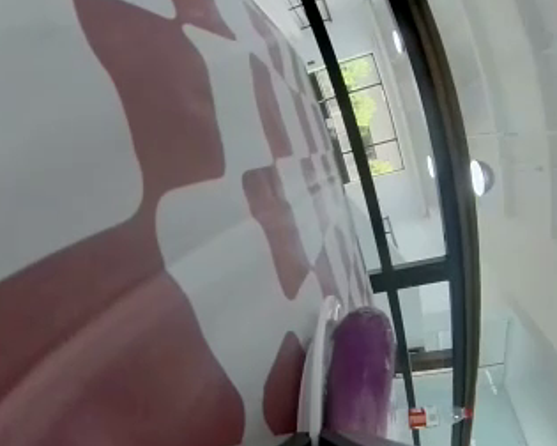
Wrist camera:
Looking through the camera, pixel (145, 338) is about 0.059m away.
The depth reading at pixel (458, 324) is 0.657m.
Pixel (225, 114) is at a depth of 0.142m.
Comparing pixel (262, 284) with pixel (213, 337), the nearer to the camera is pixel (213, 337).
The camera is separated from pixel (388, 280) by 0.692m.
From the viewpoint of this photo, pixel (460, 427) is 0.711m away.
